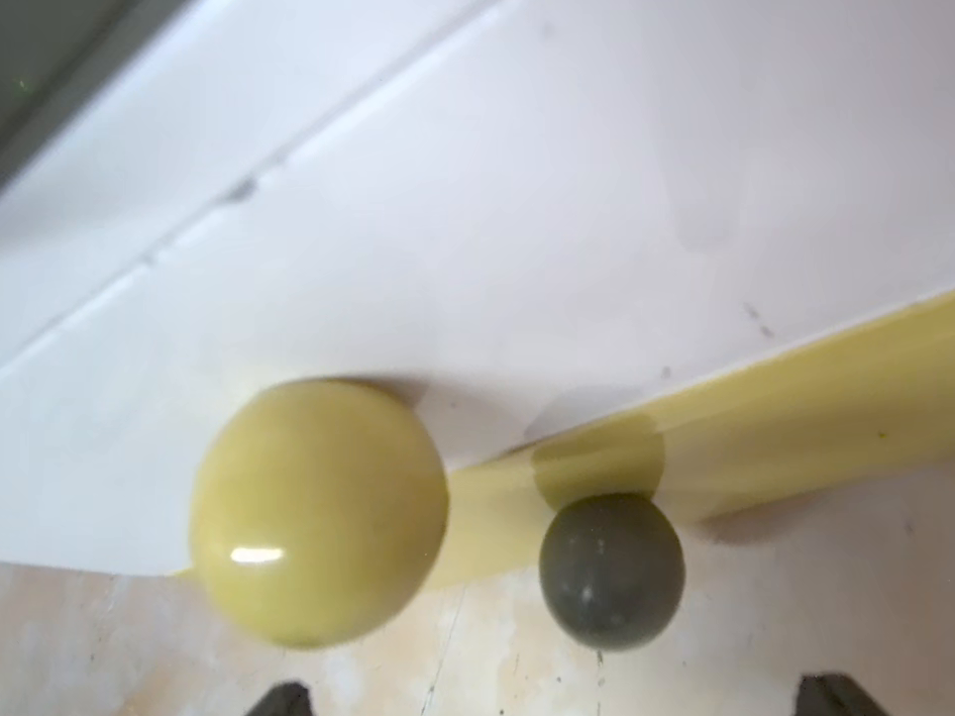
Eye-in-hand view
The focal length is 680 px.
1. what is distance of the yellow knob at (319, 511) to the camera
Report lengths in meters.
0.073 m.
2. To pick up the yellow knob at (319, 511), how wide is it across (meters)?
0.029 m.
